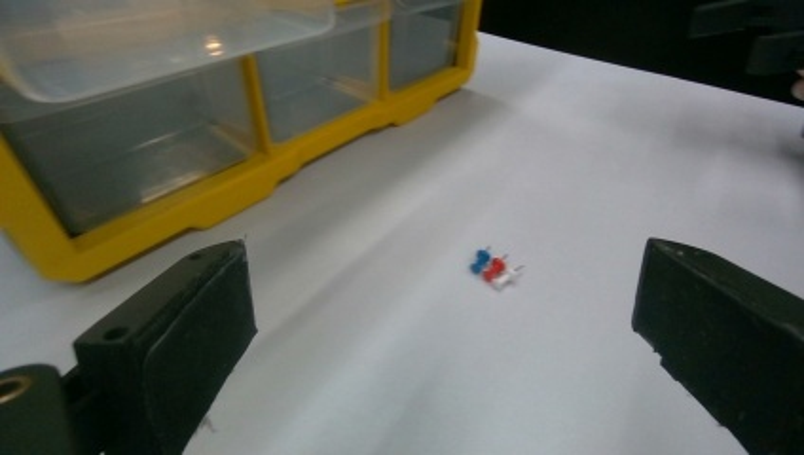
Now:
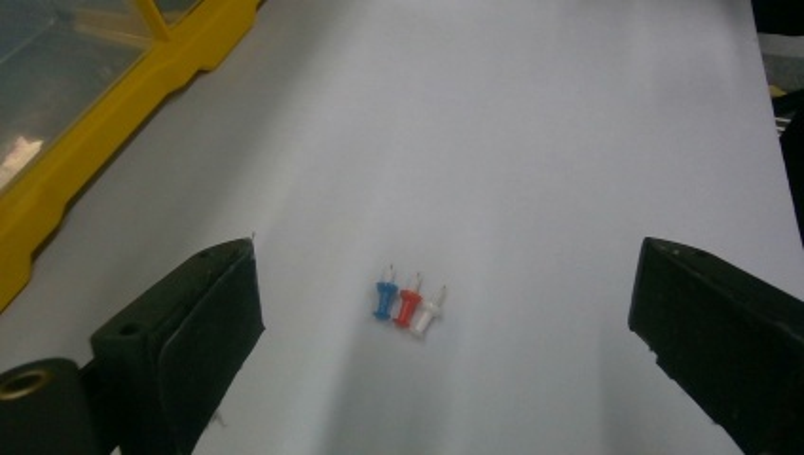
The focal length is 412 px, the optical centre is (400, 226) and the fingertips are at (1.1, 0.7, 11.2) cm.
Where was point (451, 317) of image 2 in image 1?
[523, 285]
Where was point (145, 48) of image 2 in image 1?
[368, 101]
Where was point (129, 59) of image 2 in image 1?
[357, 105]
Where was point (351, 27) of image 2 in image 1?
[496, 123]
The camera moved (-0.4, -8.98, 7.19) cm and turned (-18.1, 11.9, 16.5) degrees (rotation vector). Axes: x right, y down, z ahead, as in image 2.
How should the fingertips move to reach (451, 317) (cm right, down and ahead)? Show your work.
Same point in image 1: (523, 285)
Lens distortion: small
With the camera's turn undone = (523, 285) rotated by (18.1, -11.9, -16.5) degrees = (428, 131)
Parallax in y = 131 - 317 = -186 px
Pixels from centre = 131 - 226 = -95 px
Depth = (focal length × move down - pixels from centre × move ahead) / parallax = (412 × (-8.98) - (-95) × 7.19) / (-186) = (-3699.76 - (-683.05)) / (-186) = -3016.71 / (-186) = 16.2 cm
Right of the camera = (x - centre x) × depth / focal length = (451 - 400) × 16.2 / 412 = 2.0 cm
Down from the camera = (y - centre y) × depth / focal length = (317 - 226) × 16.2 / 412 = 3.6 cm
From the fingertips = (right, down, depth) - fingertips = (2.0, 3.6, 16.2) - (1.1, 0.7, 11.2) = (0.9, 2.9, 5.0) cm
Between the fingers? no
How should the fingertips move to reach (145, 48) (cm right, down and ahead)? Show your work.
Same point in image 1: (368, 101)
Lens distortion: small
With the camera's turn undone = (368, 101) rotated by (18.1, -11.9, -16.5) degrees = (202, -40)
Parallax in y = -40 - 48 = -88 px
Pixels from centre = -40 - 226 = -266 px
Depth = (focal length × move down - pixels from centre × move ahead) / parallax = (412 × (-8.98) - (-266) × 7.19) / (-88) = (-3699.76 - (-1912.54)) / (-88) = -1787.22 / (-88) = 20.3 cm
Right of the camera ≈ -12.7 cm
Down from the camera ≈ -8.9 cm
From the fingertips = (right, down, depth) - fingertips = (-12.7, -8.9, 20.3) - (1.1, 0.7, 11.2) = (-13.8, -9.6, 9.1) cm
Between the fingers? no
